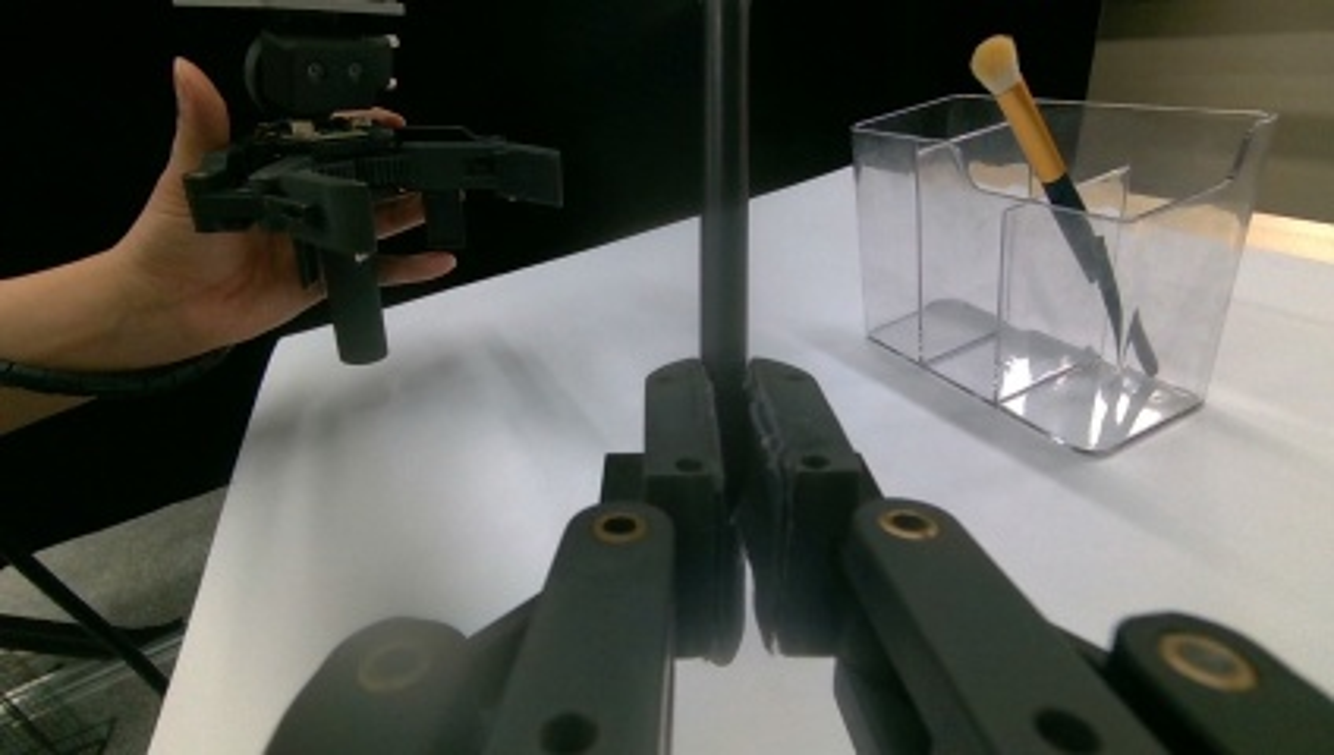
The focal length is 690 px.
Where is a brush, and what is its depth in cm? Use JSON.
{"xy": [998, 73], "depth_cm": 18.1}
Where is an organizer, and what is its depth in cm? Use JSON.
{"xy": [989, 306], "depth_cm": 24.6}
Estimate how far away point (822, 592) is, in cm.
7.5
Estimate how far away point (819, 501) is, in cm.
7.3
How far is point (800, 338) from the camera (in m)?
0.339
